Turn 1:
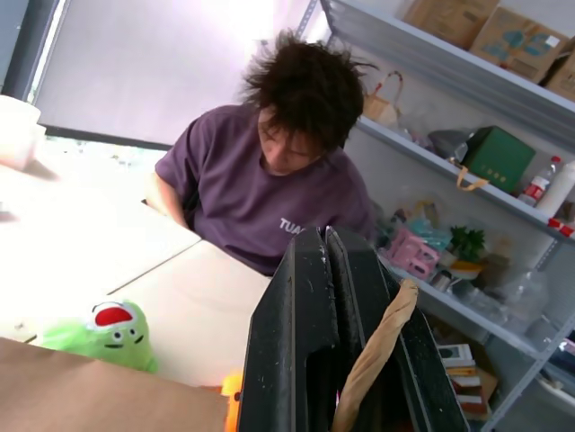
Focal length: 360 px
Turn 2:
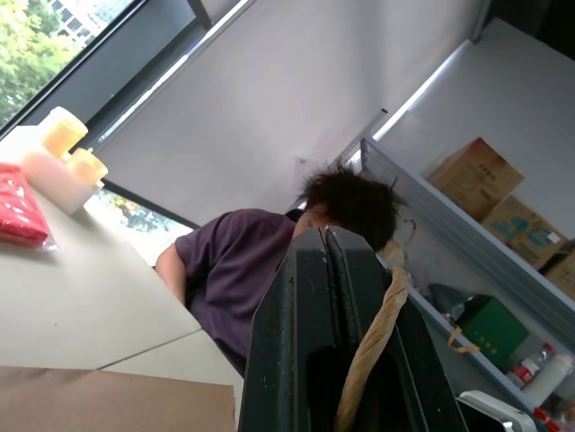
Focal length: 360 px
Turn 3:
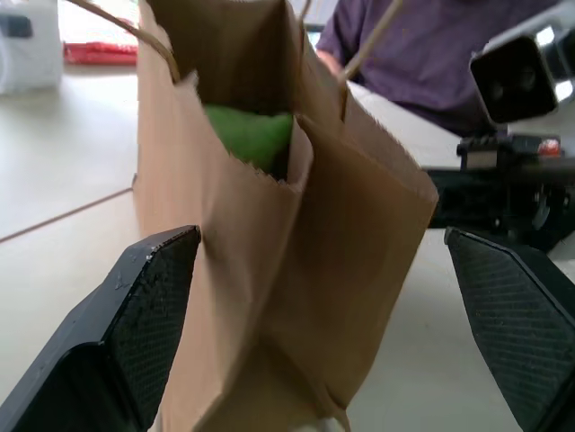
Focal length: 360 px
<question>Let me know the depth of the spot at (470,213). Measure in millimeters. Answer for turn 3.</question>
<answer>Somewhere near 161 millimeters.</answer>
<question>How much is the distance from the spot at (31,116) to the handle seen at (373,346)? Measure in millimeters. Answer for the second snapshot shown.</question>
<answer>Roughly 1132 millimeters in a straight line.</answer>
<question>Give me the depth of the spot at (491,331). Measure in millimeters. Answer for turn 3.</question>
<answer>Roughly 80 millimeters.</answer>
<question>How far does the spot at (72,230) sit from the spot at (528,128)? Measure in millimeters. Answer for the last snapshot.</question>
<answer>That's roughly 276 millimeters.</answer>
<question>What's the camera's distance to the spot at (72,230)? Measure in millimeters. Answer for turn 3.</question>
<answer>It's 232 millimeters away.</answer>
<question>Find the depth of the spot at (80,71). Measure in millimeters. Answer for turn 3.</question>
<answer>It's 393 millimeters away.</answer>
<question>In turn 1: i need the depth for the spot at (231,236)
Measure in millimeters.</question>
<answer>The spot at (231,236) sits about 903 millimeters away.</answer>
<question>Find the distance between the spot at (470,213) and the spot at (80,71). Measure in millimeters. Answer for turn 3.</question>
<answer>I'd say 424 millimeters.</answer>
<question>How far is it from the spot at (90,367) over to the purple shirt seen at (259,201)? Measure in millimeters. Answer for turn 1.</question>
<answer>Approximately 633 millimeters.</answer>
